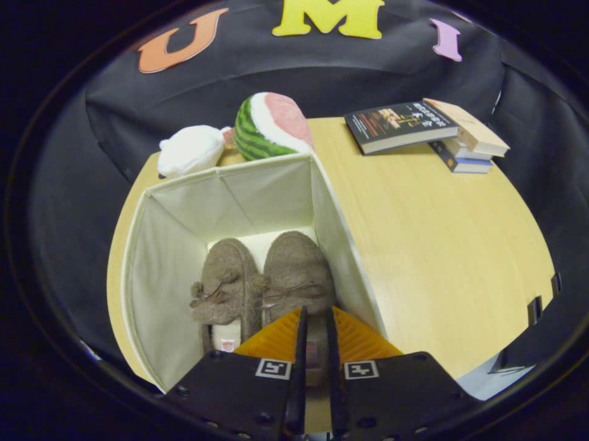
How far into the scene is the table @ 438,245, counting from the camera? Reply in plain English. Roughly 10.7 inches.
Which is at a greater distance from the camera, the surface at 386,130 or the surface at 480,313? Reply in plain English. The surface at 386,130 is the farther one.
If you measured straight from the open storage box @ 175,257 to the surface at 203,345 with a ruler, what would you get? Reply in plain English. Straight line: 5.3 inches.
